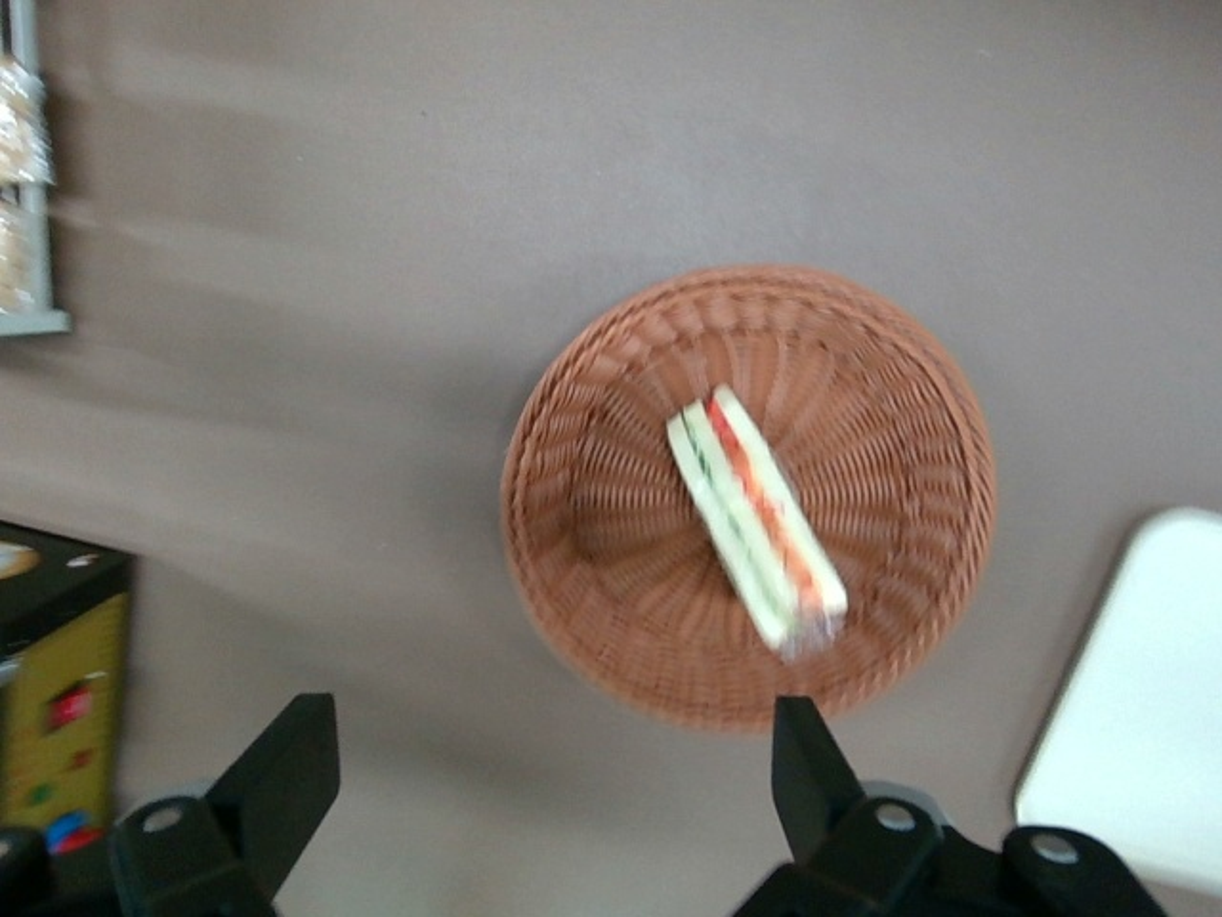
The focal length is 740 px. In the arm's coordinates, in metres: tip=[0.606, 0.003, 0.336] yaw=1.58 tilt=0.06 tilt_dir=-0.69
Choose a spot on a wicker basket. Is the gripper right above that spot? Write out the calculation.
Wicker basket: at (867, 415)
Spot straight below the gripper: (615, 442)
Error right in the image: about 0.160 m
Error up in the image: about 0.018 m
Image right, in the arm's axes = (cos(yaw), sin(yaw)) = (cos(1.58), sin(1.58)) = (-0.009, 1.000)
Image up, in the arm's axes = (-sin(yaw), cos(yaw)) = (-1.000, -0.009)
Move = error right * image right + error up * image up = 0.160 * (-0.009, 1.000) + 0.018 * (-1.000, -0.009) = (-0.019, 0.160) m
Target = tip + move = (0.606, 0.003) + (-0.019, 0.160) = (0.587, 0.163) m
Distance to move = sqrt((-0.019)^2 + 0.160^2) = 0.161 m
Lined up (within 0.02 m)? 0.161 >= 0.02, so no
